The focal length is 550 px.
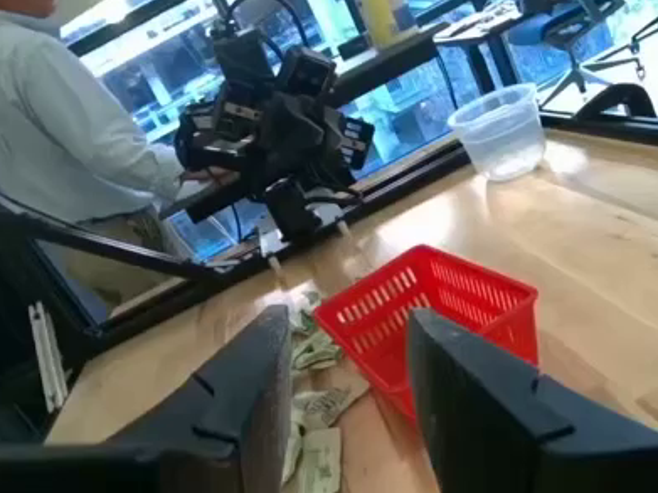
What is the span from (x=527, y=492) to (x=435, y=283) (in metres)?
0.407

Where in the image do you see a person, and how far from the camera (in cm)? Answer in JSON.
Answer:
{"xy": [53, 115], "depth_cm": 84.1}

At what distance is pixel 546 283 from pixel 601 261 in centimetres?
4.5

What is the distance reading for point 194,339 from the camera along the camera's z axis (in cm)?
65.4

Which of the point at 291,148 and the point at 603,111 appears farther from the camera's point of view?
the point at 603,111

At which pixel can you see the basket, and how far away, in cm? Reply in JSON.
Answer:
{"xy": [512, 330], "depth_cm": 33.6}

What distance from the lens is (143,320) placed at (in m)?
0.756

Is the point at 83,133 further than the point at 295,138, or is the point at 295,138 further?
the point at 83,133

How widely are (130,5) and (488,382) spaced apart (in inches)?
100.79

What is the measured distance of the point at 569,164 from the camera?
62.0 cm

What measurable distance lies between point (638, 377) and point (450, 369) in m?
0.292

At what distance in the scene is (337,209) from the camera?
30.11 inches

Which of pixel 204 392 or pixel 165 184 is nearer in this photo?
pixel 204 392

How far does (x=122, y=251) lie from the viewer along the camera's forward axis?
706 mm

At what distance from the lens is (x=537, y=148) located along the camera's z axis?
2.122 ft

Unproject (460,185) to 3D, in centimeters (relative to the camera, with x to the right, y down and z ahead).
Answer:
(16.6, -7.8, 70.7)

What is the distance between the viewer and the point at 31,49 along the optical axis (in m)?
0.829

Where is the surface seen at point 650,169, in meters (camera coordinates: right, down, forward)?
(0.303, -0.073, 0.528)

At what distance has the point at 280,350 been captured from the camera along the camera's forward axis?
0.284 feet
